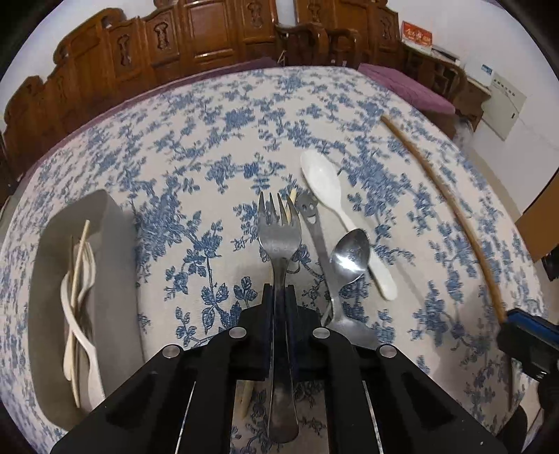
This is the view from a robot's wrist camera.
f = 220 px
closer to camera: the surface at (313,145) or the fork at (279,230)?
A. the surface at (313,145)
B. the fork at (279,230)
B. the fork at (279,230)
Please report the distance between the lens and the surface at (227,228).
A. 360 mm
B. 183 mm
B. 183 mm
depth of the surface at (136,81)
A. 703 mm
B. 1276 mm
C. 388 mm
D. 214 mm
A. 703 mm
Camera-to-surface at (383,145) range?
A. 247 mm
B. 126 mm
A. 247 mm
Straight-line distance, the fork at (279,230) to the surface at (227,228)?
A. 224 mm
B. 123 mm
C. 407 mm
D. 68 mm
D. 68 mm
